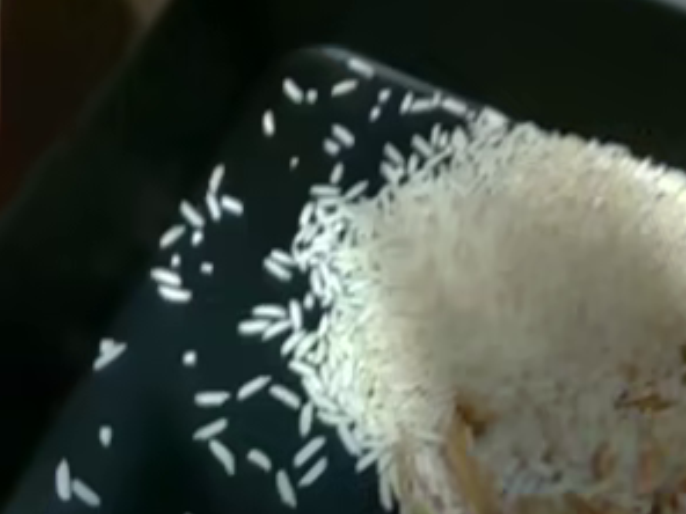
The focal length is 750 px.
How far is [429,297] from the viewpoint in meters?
0.16

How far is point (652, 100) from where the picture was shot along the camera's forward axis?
0.17 m

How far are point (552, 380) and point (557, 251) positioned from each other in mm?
31

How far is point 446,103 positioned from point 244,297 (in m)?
0.07

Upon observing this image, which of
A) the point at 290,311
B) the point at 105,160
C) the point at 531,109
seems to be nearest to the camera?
the point at 105,160

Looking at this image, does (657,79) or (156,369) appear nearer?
(156,369)

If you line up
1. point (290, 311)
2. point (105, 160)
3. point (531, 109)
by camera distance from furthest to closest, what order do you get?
point (531, 109) > point (290, 311) > point (105, 160)

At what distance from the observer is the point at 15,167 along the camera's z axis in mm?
160

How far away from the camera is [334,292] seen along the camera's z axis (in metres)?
0.16

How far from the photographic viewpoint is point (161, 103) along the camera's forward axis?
0.14m

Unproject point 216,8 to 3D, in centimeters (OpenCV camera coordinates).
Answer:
(-2.6, -5.2, 15.6)

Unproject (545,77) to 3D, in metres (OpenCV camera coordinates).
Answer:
(0.048, -0.043, 0.176)

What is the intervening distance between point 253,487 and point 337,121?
0.282 ft

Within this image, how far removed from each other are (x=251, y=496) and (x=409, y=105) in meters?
0.10

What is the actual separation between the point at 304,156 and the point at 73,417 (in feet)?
0.25

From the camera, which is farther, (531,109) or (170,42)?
(531,109)

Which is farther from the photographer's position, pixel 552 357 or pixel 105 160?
pixel 552 357

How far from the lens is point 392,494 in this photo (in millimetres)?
140

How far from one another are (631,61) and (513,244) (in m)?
0.05

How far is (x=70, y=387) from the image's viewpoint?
0.14 m

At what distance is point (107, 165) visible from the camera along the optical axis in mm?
134

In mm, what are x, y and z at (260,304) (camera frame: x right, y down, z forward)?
(-17, 10, 155)

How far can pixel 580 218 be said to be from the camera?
0.17 meters
